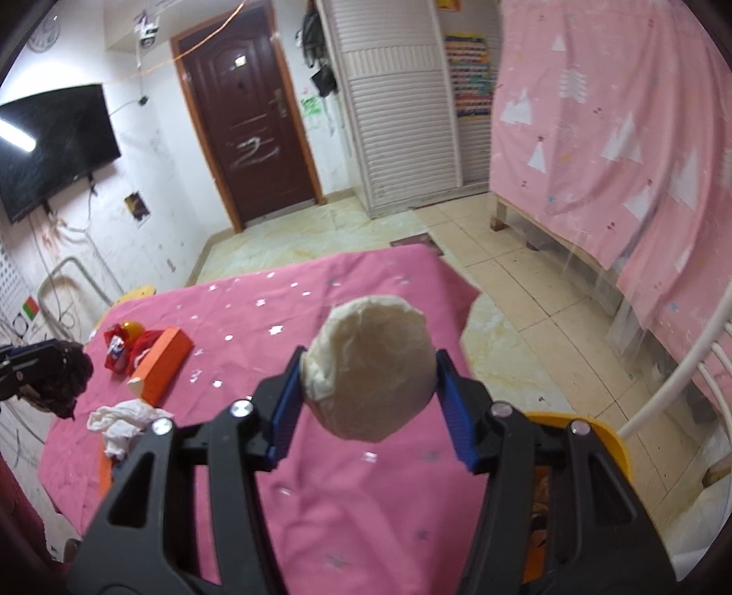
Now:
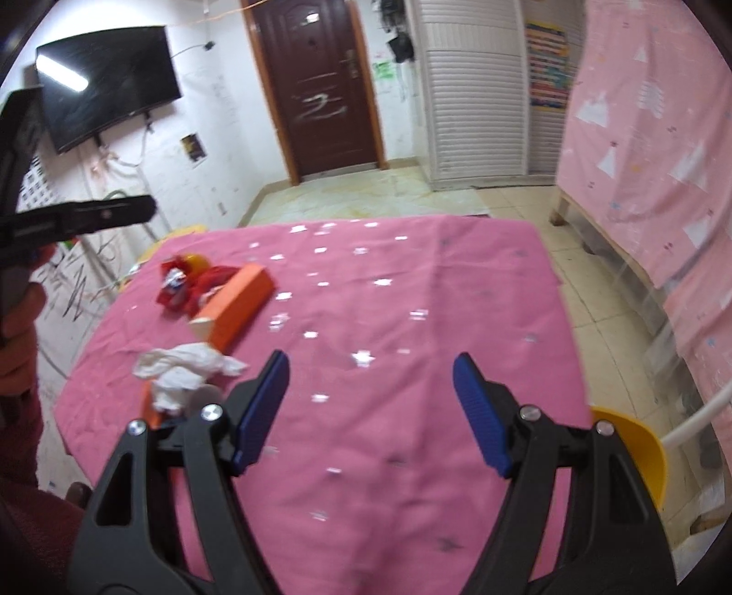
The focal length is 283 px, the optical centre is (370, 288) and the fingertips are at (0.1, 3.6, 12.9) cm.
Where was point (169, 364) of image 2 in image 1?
[112, 418]
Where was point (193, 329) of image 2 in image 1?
[131, 388]
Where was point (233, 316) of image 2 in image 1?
[159, 375]
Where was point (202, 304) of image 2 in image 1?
[136, 366]
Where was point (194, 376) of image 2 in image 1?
[130, 426]
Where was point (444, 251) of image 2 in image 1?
[330, 291]
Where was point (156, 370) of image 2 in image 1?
[104, 424]
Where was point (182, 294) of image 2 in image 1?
[123, 359]
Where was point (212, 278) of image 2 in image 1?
[144, 343]
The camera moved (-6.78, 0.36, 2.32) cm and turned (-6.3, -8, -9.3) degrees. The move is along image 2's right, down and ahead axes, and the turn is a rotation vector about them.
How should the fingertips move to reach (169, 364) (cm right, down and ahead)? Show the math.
In image 1: (112, 418)
Lens distortion: too large to triangulate
Depth by eye ~ 16.6 cm
Right of the camera ~ -15.1 cm
Down from the camera ~ 5.7 cm
From the fingertips = (right, down, depth) - fingertips = (-15.1, 5.7, 16.6) - (0.1, 3.6, 12.9) = (-15.2, 2.1, 3.7) cm
Between the fingers? no
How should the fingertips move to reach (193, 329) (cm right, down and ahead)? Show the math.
In image 1: (131, 388)
Lens distortion: too large to triangulate
Depth by eye ~ 20.5 cm
Right of the camera ~ -15.2 cm
Down from the camera ~ 3.5 cm
From the fingertips = (right, down, depth) - fingertips = (-15.2, 3.5, 20.5) - (0.1, 3.6, 12.9) = (-15.3, -0.1, 7.6) cm
Between the fingers? no
